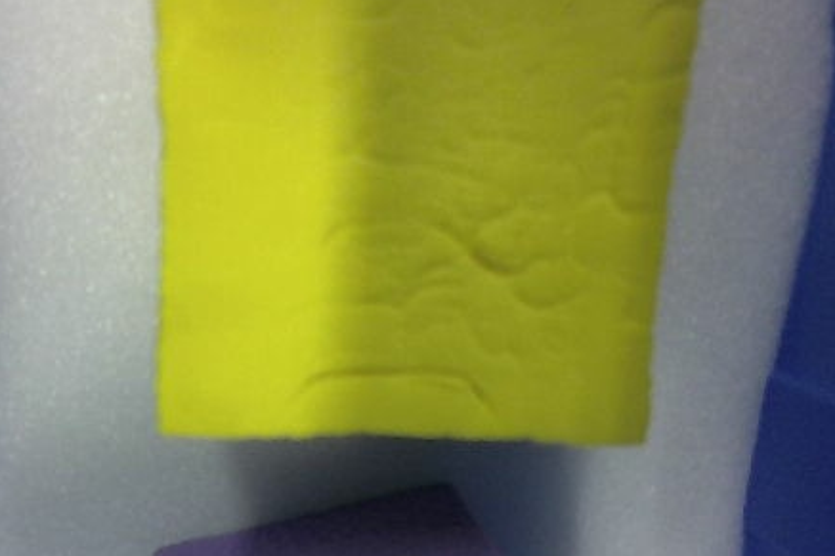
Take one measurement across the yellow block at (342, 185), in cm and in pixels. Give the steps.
True size ≈ 5.7 cm
Opposite edges: (164, 182), (668, 192)
Size in the image = √((668 - 164)² + (192 - 182)²) = 504 px
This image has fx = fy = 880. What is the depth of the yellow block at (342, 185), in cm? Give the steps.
Distance = focal length · true size / size in the image = 880 · 5.7 / 504 = 10.0 cm
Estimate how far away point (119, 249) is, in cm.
15.7
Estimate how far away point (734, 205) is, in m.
0.162
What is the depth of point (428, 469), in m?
0.170
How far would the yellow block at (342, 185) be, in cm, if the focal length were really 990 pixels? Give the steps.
Distance = focal length · true size / size in the image = 990 · 5.7 / 504 = 11.2 cm
